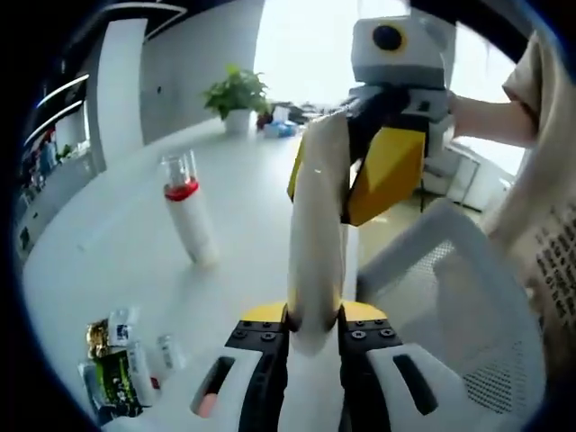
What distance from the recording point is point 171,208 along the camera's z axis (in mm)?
174

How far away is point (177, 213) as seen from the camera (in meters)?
0.177

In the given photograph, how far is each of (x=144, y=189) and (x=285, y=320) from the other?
564 millimetres

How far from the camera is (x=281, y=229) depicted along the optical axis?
0.325 metres

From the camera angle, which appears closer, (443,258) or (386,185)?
(386,185)

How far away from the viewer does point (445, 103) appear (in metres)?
0.082

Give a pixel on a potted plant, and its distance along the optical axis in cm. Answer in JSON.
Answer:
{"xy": [236, 94], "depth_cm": 70.6}

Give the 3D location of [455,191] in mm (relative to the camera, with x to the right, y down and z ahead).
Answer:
(2052, -418, 1998)

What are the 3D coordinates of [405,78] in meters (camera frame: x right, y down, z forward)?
(0.074, -0.106, 0.097)

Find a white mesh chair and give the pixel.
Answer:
[459, 307]

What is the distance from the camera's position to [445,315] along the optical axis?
0.610 feet

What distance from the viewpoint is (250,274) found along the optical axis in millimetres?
248

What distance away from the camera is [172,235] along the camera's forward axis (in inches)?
11.17

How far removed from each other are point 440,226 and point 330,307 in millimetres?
175

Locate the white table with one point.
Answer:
(108,260)

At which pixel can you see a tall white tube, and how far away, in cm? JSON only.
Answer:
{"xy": [315, 234], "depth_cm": 7.3}

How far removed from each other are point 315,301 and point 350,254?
22.0 cm

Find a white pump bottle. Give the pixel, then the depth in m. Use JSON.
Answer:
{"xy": [191, 220], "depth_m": 0.189}

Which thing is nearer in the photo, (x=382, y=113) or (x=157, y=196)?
(x=382, y=113)

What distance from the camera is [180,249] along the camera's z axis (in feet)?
0.861

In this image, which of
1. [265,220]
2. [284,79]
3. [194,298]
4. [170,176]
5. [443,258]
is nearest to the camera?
[170,176]

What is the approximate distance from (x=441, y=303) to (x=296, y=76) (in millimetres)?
2320
